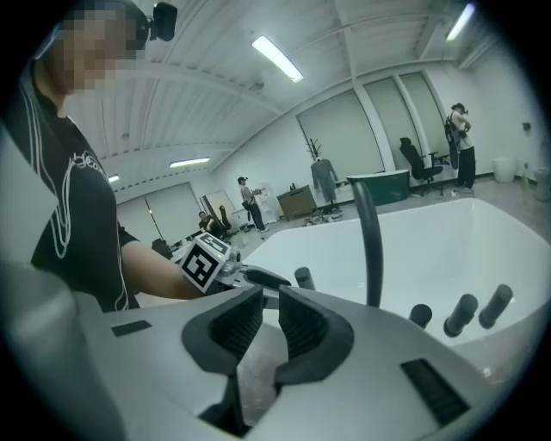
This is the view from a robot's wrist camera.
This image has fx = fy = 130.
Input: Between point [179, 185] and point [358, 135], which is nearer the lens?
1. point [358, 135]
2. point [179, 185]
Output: 1.
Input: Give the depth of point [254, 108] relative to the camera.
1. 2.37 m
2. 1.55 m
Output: 1.
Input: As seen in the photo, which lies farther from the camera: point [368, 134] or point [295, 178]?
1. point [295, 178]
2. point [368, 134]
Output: 1.
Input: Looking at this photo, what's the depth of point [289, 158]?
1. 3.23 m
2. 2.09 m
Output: 1.
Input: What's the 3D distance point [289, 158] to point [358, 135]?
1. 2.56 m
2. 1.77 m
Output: 2.
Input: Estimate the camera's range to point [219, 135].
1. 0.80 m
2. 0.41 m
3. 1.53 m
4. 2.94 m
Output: 4.
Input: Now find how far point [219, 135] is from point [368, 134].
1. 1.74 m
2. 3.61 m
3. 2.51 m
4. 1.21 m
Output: 2.
